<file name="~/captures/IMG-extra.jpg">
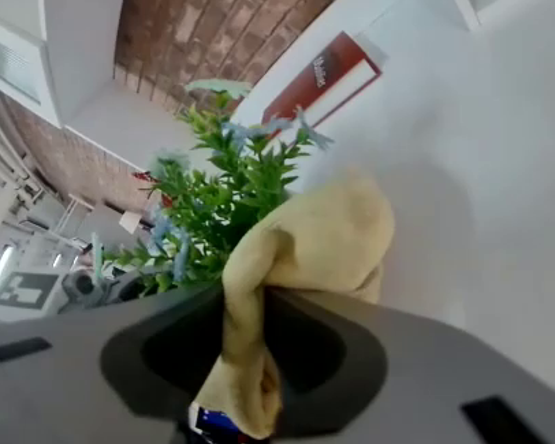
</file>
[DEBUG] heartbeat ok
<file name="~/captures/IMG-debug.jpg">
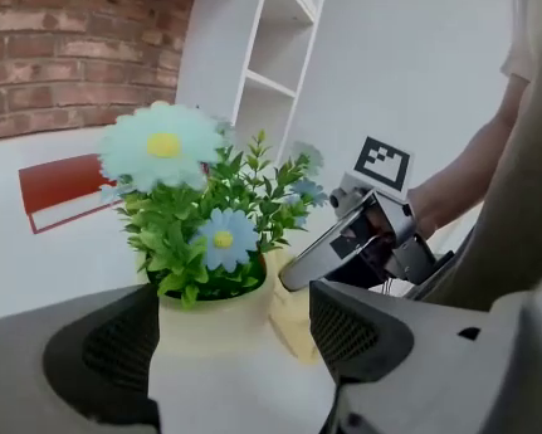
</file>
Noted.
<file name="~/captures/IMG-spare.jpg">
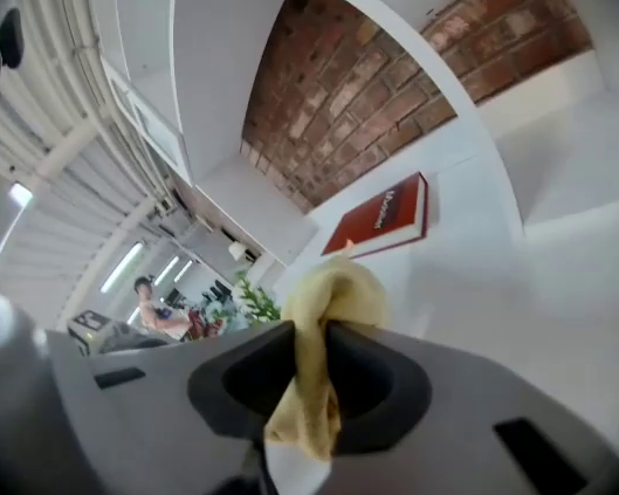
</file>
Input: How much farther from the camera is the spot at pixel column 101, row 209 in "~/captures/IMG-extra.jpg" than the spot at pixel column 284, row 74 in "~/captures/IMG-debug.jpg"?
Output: 1.40 metres
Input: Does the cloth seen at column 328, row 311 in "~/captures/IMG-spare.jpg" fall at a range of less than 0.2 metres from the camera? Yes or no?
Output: yes
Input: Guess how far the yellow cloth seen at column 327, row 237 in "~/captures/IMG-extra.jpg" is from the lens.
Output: 0.11 metres
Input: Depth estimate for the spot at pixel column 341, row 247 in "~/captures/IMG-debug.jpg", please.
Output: 0.18 metres
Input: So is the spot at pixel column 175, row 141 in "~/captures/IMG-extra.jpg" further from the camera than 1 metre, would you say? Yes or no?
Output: no
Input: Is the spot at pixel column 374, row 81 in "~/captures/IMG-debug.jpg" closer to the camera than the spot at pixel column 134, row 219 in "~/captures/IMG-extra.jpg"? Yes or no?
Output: yes
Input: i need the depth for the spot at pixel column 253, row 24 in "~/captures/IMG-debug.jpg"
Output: 0.26 metres
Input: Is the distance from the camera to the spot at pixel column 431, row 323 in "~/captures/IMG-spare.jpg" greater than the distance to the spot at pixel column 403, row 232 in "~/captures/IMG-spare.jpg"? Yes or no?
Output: no
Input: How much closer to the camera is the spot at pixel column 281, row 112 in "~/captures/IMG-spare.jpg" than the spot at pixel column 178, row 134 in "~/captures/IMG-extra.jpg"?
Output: 0.10 metres
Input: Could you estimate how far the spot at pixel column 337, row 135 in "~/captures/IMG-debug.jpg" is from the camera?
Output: 0.82 metres
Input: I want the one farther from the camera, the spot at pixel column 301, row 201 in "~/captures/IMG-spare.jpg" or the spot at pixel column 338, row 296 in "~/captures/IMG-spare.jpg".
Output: the spot at pixel column 301, row 201 in "~/captures/IMG-spare.jpg"
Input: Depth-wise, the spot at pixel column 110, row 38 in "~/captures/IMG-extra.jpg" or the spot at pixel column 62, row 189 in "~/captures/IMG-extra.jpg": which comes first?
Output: the spot at pixel column 110, row 38 in "~/captures/IMG-extra.jpg"
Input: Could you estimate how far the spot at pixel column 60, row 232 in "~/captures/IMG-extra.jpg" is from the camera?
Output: 1.85 metres
